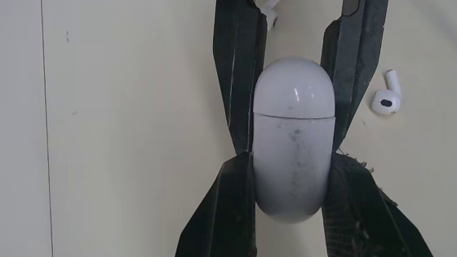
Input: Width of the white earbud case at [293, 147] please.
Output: 0.020 m
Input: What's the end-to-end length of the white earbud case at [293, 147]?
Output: 0.043 m
